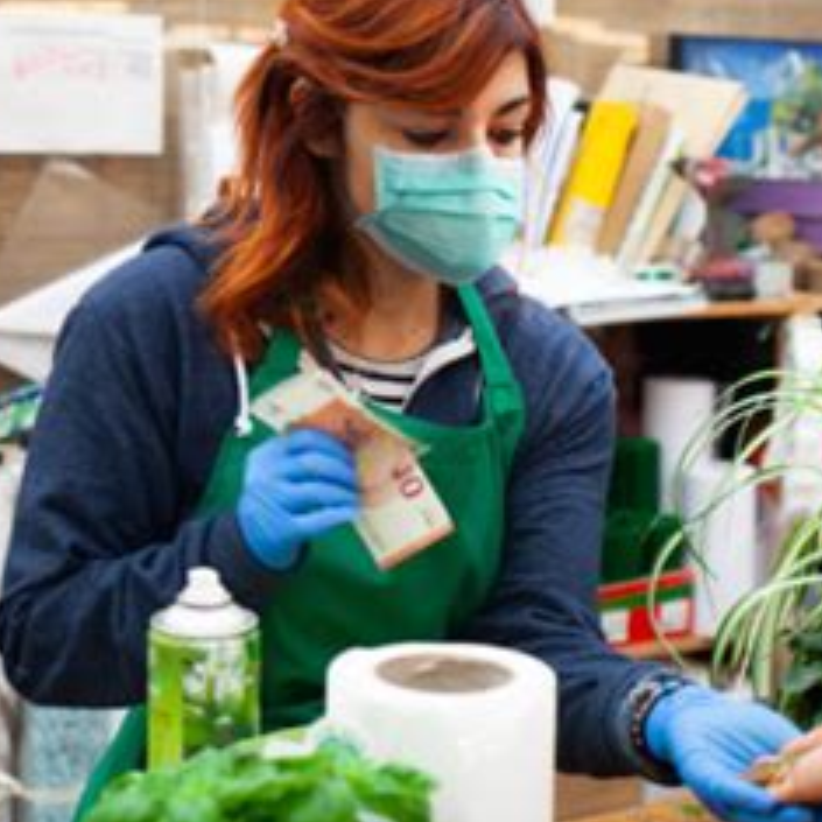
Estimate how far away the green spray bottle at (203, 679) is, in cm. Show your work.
Endpoints: (200, 566), (200, 751)
True size: about 12.1 cm
Size in pixels = 751 - 566 = 185 px
Focal length: about 1810 px
Depth = focal length * true size / size in pixels = 1810 * 12.1 / 185 = 118.4 cm
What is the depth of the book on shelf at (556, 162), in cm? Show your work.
Endpoints: (571, 81), (525, 245)
True size: about 29.1 cm
Size in pixels = sqrt((571 - 525)^2 + (245 - 81)^2) = 170 px
Depth = focal length * true size / size in pixels = 1810 * 29.1 / 170 = 309.8 cm
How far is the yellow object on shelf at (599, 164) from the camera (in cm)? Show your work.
Endpoints: (619, 100), (569, 246)
True size: about 26.6 cm
Size in pixels = sqrt((619 - 569)^2 + (246 - 100)^2) = 154 px
Depth = focal length * true size / size in pixels = 1810 * 26.6 / 154 = 312.6 cm
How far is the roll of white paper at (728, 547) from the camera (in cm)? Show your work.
Endpoints: (703, 460), (712, 636)
True size: about 30.9 cm
Size in pixels = sqrt((712 - 703)^2 + (636 - 460)^2) = 176 px
Depth = focal length * true size / size in pixels = 1810 * 30.9 / 176 = 317.8 cm
